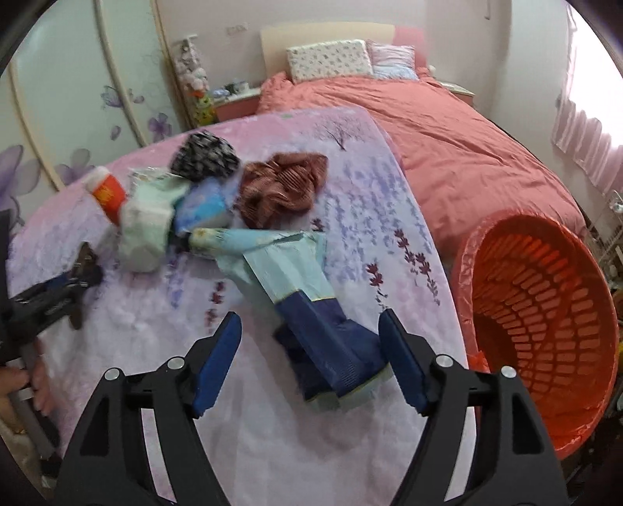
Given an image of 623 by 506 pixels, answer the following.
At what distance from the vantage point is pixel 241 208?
0.607 feet

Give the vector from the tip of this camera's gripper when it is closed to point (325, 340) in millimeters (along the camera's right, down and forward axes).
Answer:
(5, 4, -23)

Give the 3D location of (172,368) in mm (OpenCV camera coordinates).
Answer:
(-48, 40, 65)

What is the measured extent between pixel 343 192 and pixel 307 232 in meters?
0.06

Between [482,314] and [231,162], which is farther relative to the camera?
[482,314]

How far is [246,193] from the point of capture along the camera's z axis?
0.596 feet

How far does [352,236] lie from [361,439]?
0.14 meters

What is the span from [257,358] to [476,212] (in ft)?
2.09

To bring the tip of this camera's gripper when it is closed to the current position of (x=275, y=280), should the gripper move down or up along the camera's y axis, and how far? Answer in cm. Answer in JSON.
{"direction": "up", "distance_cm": 2.2}

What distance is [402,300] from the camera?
0.488 feet

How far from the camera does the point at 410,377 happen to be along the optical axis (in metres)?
0.07

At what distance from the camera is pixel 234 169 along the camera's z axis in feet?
0.85

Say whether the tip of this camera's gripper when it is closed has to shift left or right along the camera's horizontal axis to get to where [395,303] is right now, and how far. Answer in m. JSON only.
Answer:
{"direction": "right", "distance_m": 0.054}

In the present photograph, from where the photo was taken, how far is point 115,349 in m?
0.14

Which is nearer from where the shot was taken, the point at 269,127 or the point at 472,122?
the point at 269,127

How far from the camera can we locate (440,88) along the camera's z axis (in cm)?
137.0

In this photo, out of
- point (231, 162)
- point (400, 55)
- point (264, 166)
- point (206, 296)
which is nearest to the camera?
point (206, 296)

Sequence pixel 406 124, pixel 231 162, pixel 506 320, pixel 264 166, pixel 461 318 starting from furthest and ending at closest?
pixel 406 124 → pixel 506 320 → pixel 231 162 → pixel 264 166 → pixel 461 318

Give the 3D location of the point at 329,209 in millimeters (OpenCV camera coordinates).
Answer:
(15, -38, 208)

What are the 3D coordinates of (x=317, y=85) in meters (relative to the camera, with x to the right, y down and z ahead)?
(0.045, -1.213, 1.425)

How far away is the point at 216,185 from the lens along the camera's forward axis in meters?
0.22

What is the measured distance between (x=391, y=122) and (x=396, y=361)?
111.1 cm

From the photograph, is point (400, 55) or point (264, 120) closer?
point (264, 120)

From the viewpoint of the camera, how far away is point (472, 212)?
0.53m

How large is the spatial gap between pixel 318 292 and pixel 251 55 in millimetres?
2302

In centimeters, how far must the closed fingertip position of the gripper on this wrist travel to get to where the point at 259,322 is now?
4.1

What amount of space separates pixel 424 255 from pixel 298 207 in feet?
0.34
